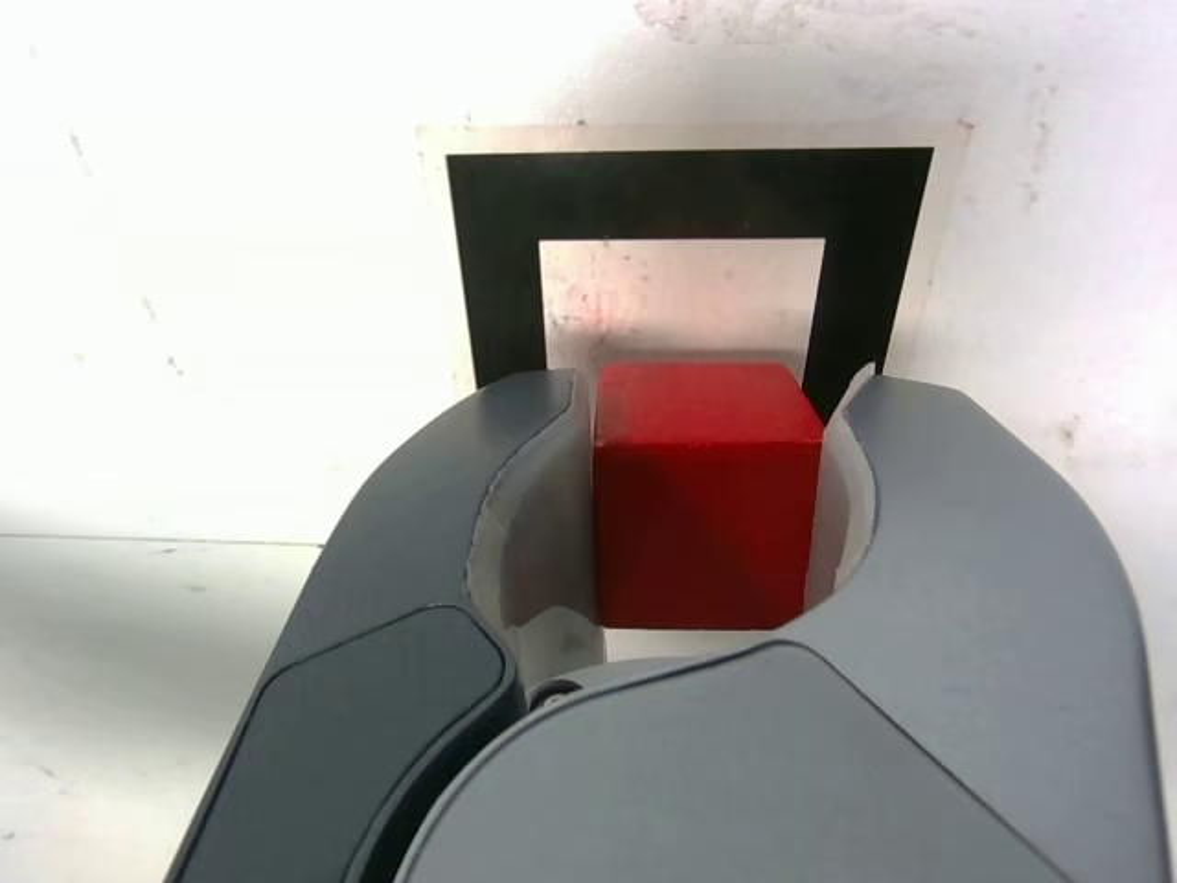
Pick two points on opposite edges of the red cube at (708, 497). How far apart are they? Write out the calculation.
True size ~ 5.4 cm
Edge pixels: (708, 363), (708, 628)
Apparent size = 628 - 363 = 265 px
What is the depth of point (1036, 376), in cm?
16.6
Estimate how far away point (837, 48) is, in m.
0.13
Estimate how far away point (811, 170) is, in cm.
14.3
